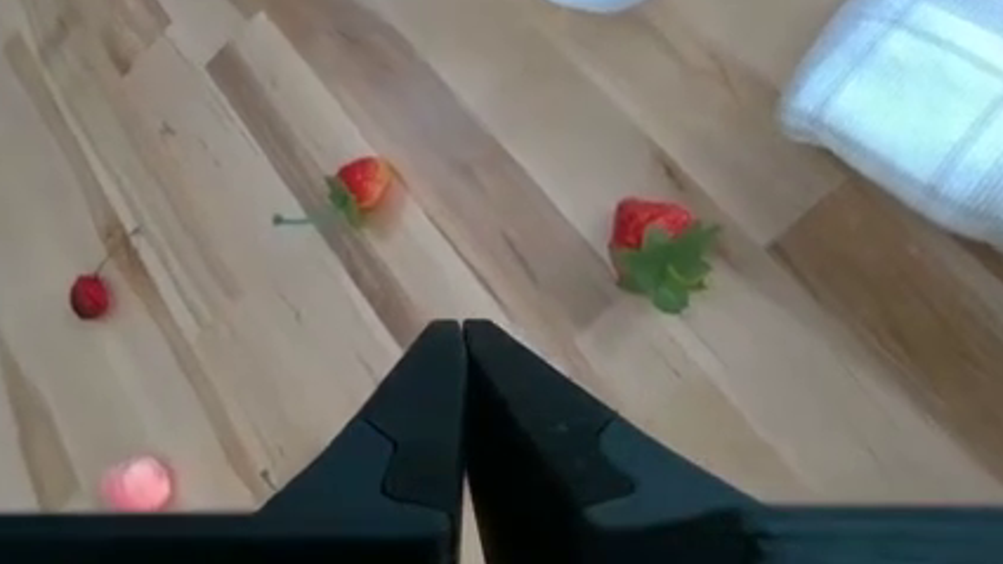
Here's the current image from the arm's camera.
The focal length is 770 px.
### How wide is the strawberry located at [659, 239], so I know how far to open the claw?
Maybe 36 millimetres.

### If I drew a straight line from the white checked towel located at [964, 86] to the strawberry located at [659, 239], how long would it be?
It comes to 97 millimetres.

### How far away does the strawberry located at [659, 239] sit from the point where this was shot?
The depth is 257 millimetres.

